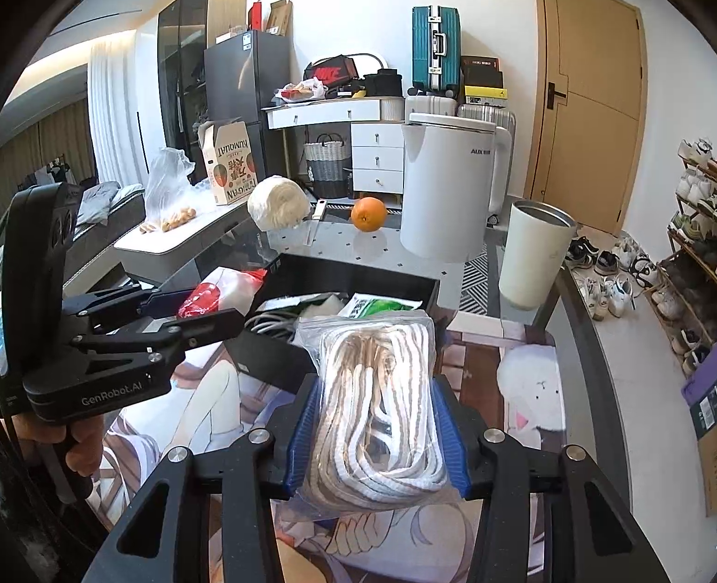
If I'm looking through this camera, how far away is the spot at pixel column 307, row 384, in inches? Estimated at 4.3 inches.
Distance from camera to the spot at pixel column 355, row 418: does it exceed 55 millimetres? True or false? True.
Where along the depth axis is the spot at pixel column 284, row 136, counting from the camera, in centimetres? It's about 189.9 centimetres away.
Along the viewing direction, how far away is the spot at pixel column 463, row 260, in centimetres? The depth is 43.1 centimetres.
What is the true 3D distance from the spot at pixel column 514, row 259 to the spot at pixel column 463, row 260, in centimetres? Estimated: 12.5 centimetres.
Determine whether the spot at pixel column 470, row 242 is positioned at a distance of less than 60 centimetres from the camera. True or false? True.
